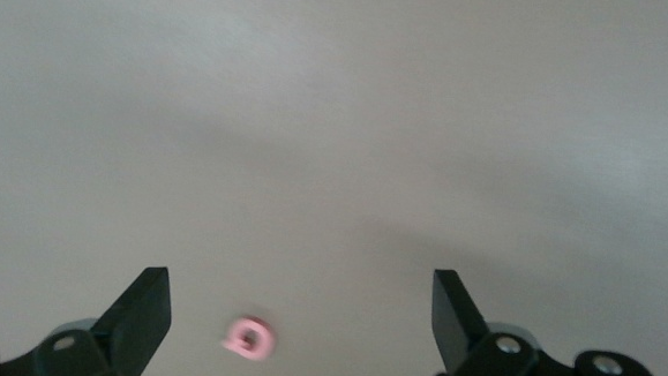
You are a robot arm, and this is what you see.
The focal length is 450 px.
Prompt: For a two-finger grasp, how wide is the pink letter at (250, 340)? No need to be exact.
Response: 40 mm.

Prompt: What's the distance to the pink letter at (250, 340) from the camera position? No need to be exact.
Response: 371 mm.

